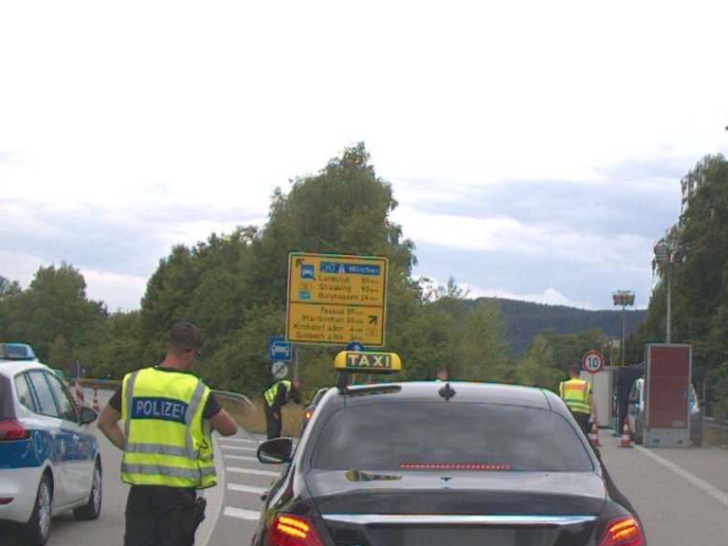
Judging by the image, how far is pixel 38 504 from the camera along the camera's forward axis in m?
13.8

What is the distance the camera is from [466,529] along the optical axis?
6.28 metres

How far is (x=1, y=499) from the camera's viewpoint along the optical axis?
1318 centimetres

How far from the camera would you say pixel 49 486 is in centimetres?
1418

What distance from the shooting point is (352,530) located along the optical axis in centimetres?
621
